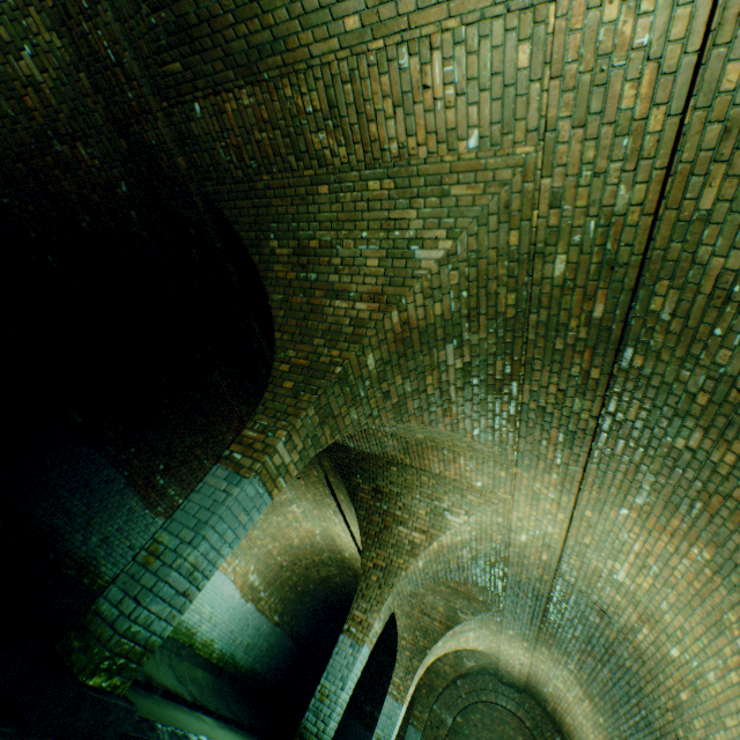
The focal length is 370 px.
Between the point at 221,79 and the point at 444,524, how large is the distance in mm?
7153

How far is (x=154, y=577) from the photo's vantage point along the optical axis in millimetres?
2771

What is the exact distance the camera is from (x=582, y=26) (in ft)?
7.63

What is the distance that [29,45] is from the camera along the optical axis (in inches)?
172

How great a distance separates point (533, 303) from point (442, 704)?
15.4m

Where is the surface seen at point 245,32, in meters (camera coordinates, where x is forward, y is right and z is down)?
(3.30, -1.11, -3.01)

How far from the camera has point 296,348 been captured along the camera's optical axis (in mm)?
4215

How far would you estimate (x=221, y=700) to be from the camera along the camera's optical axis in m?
9.81

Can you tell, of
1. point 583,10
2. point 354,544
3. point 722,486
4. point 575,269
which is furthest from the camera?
point 354,544

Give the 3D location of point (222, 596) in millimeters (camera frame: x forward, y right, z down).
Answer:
(10242, -4081, 6257)

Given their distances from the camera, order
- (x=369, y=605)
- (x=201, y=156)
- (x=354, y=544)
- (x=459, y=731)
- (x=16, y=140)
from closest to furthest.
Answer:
1. (x=201, y=156)
2. (x=16, y=140)
3. (x=369, y=605)
4. (x=354, y=544)
5. (x=459, y=731)

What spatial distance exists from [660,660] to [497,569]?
2.88m

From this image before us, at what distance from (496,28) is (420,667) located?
506 inches

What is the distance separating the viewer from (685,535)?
4113 mm

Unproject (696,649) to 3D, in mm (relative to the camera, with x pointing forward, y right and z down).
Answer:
(4449, 3928, 3358)

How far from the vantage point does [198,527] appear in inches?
119

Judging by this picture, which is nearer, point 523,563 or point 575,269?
point 575,269

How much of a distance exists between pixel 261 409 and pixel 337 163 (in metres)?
2.65

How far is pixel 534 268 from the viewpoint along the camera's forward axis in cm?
341

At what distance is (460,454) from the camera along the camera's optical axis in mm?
5918

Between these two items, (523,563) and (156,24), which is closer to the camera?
(156,24)

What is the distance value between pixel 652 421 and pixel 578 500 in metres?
1.98

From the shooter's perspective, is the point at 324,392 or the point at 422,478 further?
the point at 422,478
